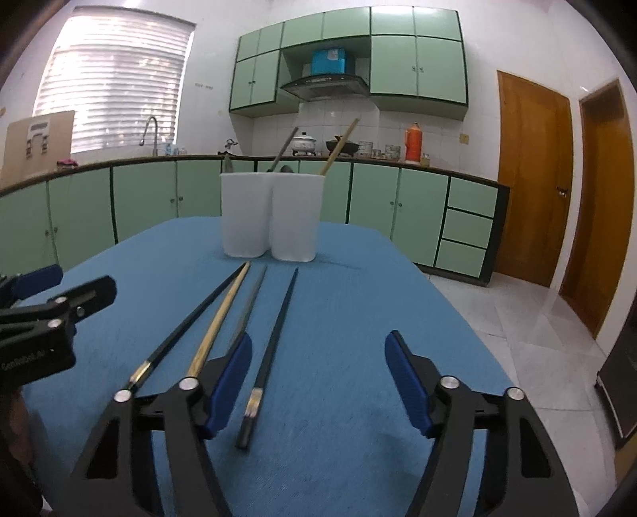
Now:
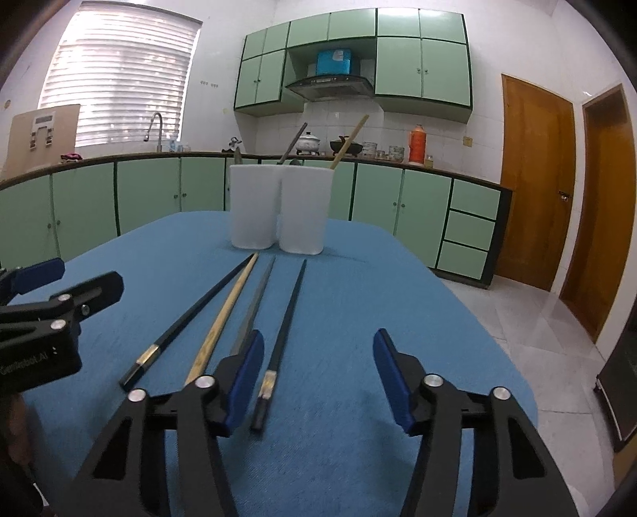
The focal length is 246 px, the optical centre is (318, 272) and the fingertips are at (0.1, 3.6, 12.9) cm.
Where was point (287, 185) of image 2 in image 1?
[278, 193]
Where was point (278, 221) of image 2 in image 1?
[270, 228]
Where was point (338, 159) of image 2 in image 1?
[330, 162]
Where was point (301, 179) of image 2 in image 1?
[292, 186]
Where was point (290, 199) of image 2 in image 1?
[281, 207]
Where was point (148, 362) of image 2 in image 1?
[141, 379]
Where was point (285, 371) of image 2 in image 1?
[272, 387]
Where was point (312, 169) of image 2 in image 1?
[302, 176]
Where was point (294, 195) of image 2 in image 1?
[285, 202]
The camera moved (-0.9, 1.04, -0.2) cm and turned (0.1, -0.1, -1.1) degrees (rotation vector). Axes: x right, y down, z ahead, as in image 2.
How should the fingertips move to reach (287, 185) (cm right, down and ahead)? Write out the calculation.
In image 1: (278, 193)
Lens distortion: small
Corrected for the turn = (278, 193) rotated by (-0.1, 0.1, 1.1) degrees = (280, 193)
Shift in y = 193 - 185 = 8 px, too small to triangulate
Depth ≈ 31.1 cm
Right of the camera ≈ -4.2 cm
Down from the camera ≈ -11.5 cm
Offset = (right, down, depth) - fingertips = (-4.2, -11.5, 31.1) - (0.1, 3.6, 12.9) = (-4.3, -15.1, 18.2) cm
Is that point where the fingertips would close? no
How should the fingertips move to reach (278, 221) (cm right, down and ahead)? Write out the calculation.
In image 1: (270, 228)
Lens distortion: small
Corrected for the turn = (270, 228) rotated by (-0.1, 0.1, 1.1) degrees = (271, 228)
Shift in x = 271 - 278 = -7 px, too small to triangulate
Depth ≈ 34.6 cm
Right of the camera ≈ -5.8 cm
Down from the camera ≈ -7.3 cm
Offset = (right, down, depth) - fingertips = (-5.8, -7.3, 34.6) - (0.1, 3.6, 12.9) = (-5.9, -10.9, 21.7) cm
Is that point where the fingertips would close? no
